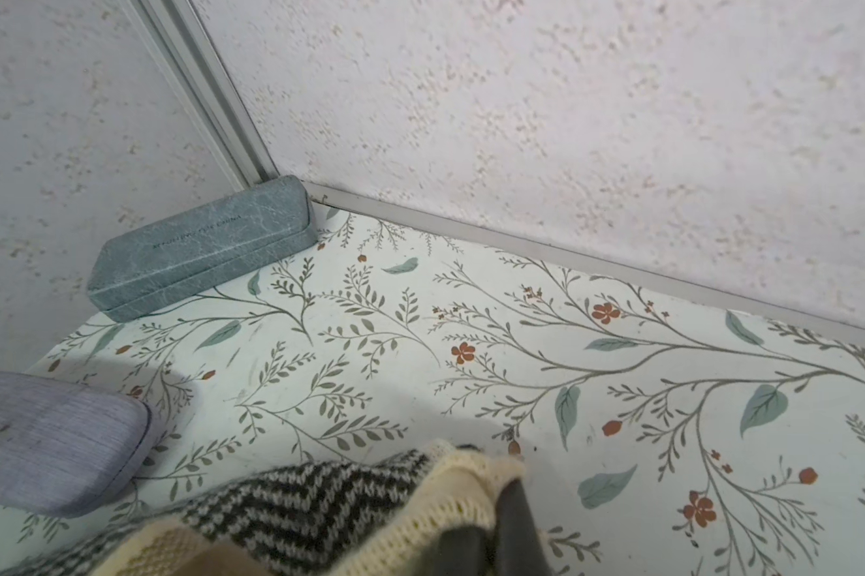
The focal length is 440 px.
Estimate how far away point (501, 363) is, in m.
0.27
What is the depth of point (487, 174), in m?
0.35
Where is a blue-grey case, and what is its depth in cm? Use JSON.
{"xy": [199, 247], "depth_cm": 34.5}
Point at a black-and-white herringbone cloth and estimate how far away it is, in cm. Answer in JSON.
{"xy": [288, 513], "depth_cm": 18.7}
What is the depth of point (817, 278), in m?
0.27
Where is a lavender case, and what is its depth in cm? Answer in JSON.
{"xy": [18, 439], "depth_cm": 23.6}
